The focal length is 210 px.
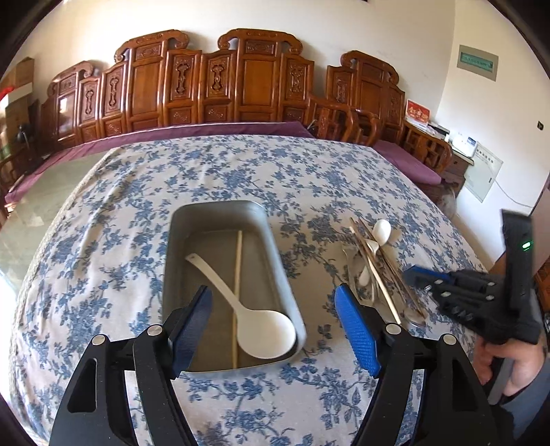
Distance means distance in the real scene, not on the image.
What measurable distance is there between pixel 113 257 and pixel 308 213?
1.093 feet

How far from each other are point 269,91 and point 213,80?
350 mm

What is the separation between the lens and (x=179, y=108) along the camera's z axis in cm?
102.1

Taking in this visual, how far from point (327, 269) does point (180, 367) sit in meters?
0.247

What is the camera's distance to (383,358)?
63 millimetres

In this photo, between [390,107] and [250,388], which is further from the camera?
[390,107]

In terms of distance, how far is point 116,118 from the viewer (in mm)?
920

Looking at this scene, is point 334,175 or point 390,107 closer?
point 334,175

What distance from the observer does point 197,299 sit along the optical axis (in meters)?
0.098

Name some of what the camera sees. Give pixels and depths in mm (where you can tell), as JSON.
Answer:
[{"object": "red card", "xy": [418, 112], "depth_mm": 1249}, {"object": "large white plastic ladle-shaped spoon", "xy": [264, 329], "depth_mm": 189}, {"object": "green-banded wall panel", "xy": [478, 62]}, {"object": "grey rectangular metal tray", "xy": [261, 263], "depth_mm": 277}]

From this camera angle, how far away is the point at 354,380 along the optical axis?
175mm

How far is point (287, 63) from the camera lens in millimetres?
996

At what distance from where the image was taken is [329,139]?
95.8 cm

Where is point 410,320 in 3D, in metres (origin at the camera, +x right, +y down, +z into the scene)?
(0.188, 0.120, 0.231)

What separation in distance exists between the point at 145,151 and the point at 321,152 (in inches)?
21.27

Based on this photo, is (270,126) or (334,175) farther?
(270,126)

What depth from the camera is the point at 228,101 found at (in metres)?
1.070

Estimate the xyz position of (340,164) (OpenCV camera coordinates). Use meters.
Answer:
(0.188, -0.196, 0.559)
